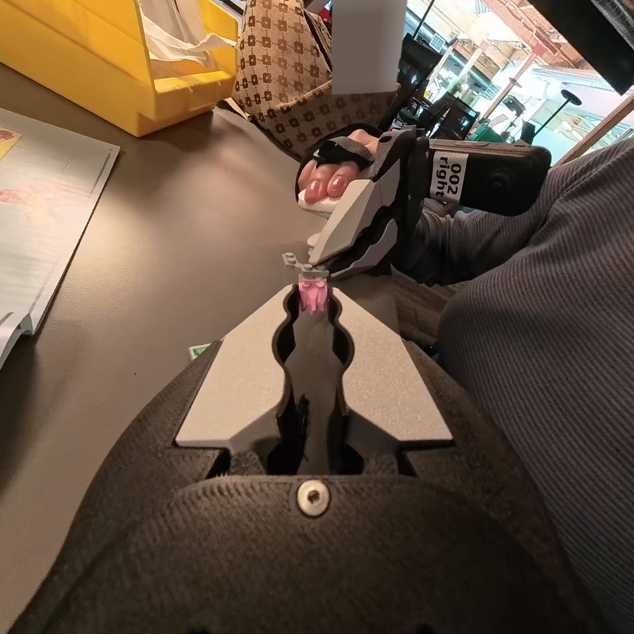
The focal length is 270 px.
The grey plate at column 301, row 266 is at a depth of 15.5 cm.
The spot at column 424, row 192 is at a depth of 24.3 cm.
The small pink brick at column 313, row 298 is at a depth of 14.6 cm.
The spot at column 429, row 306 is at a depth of 186.5 cm.
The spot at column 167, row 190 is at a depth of 23.6 cm.
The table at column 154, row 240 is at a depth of 19.7 cm.
